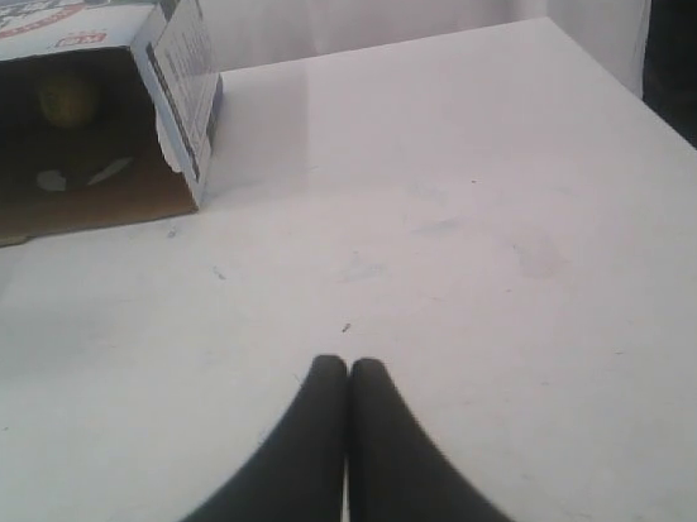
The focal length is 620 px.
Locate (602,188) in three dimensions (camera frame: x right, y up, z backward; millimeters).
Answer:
(173, 49, -425)

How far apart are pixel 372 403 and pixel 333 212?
35.6 centimetres

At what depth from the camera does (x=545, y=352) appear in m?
0.322

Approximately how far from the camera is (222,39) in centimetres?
74.6

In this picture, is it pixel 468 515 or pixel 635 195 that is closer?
pixel 468 515

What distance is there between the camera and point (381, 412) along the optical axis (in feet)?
0.310

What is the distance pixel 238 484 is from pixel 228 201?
42.0 centimetres

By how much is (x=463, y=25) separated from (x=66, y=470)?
2.182 feet

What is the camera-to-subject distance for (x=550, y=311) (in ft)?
1.126

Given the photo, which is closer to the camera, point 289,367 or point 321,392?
point 321,392

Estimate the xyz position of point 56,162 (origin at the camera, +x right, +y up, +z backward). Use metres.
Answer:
(-0.266, 0.090, -0.570)

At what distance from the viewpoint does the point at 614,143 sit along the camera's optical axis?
1.538 feet

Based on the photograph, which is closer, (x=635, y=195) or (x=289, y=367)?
(x=289, y=367)

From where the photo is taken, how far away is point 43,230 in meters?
0.477

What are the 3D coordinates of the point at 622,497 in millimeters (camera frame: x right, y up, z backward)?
(111, -96, -258)

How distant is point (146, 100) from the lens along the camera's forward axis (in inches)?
16.44

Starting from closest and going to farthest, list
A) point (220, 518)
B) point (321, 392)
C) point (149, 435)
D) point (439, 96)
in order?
point (220, 518)
point (321, 392)
point (149, 435)
point (439, 96)

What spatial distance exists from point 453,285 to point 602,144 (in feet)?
0.629

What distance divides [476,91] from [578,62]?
0.107m

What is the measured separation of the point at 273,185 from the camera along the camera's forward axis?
0.491m

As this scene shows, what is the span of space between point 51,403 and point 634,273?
0.331 meters

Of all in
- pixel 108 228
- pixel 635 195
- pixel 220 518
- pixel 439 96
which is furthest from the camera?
pixel 439 96

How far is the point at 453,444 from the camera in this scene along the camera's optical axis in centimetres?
28.8
